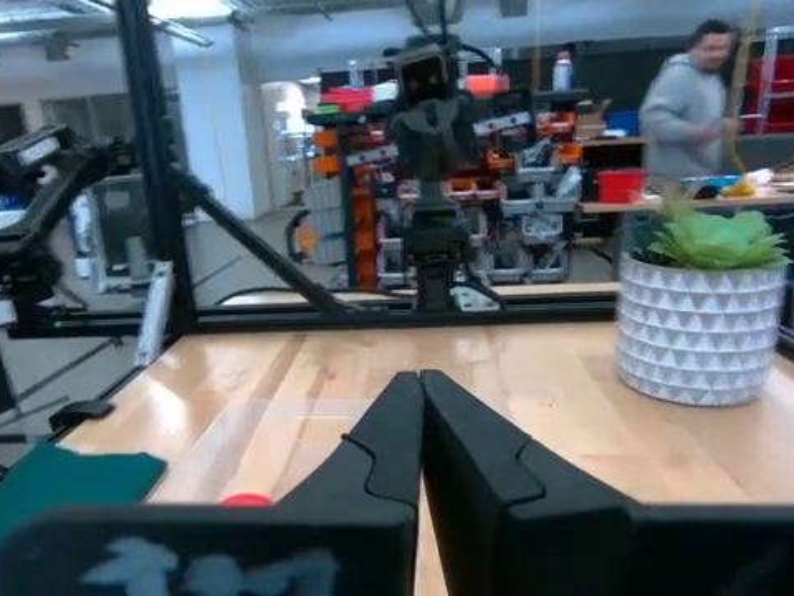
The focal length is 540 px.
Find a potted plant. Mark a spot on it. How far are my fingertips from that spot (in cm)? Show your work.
Where the fingertips would meet: at (416, 390), depth ≈ 10.9 cm
Potted plant: at (705, 262), depth ≈ 44.3 cm
Ahead = object depth - fingertip depth = 44.3 - 10.9 = 33.4 cm
Right of the fingertips ≈ 27.3 cm
Down from the fingertips ≈ -5.0 cm
Total distance = √(ahead² + right² + down²) = √(33.4² + 27.3² + (-5.0)²) = 43.4 cm
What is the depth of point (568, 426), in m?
0.460
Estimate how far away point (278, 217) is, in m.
4.846
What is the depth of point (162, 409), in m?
0.540
